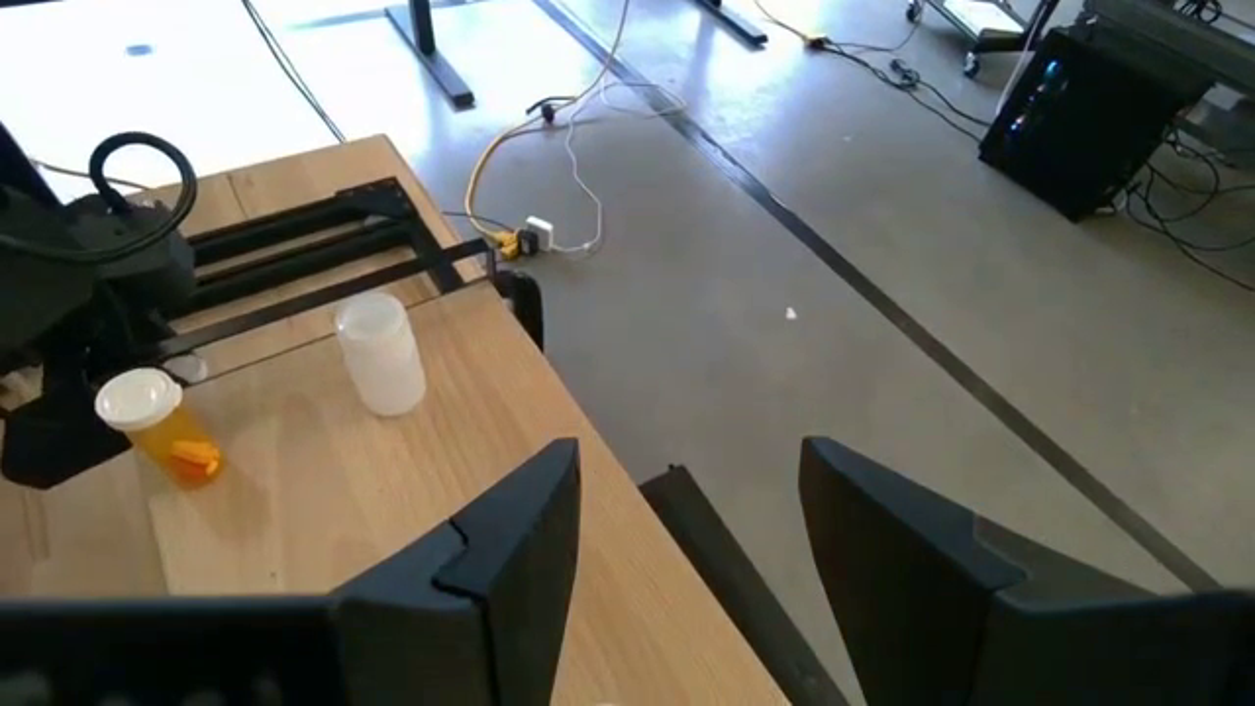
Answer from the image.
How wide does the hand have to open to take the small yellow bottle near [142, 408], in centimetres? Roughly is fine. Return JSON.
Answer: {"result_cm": 3}
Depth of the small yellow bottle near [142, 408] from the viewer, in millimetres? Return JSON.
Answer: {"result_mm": 252}
